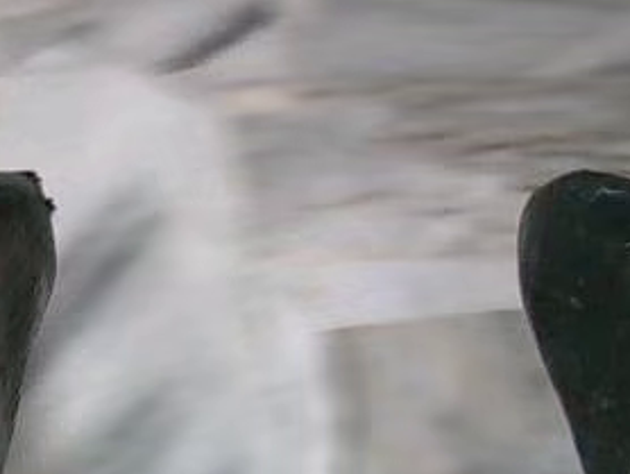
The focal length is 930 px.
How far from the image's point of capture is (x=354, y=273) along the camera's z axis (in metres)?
1.014

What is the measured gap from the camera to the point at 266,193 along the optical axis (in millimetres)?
1085

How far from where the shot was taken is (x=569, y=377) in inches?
3.73

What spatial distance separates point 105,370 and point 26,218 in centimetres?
85.5

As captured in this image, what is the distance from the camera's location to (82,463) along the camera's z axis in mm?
858

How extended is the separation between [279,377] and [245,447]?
80 millimetres

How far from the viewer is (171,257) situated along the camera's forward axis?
1014 mm

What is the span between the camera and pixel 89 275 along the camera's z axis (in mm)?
991

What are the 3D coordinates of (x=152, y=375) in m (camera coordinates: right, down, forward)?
(-0.160, 0.135, 0.918)

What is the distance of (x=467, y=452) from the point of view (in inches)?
35.13

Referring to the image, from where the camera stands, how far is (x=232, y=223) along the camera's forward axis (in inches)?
41.30

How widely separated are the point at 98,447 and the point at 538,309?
0.821m

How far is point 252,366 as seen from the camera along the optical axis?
933 mm

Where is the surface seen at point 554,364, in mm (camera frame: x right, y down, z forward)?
(24, 13, 99)

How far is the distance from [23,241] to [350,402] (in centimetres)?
84.1

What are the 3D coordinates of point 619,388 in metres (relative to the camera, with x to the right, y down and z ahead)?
(0.026, 0.013, 0.084)
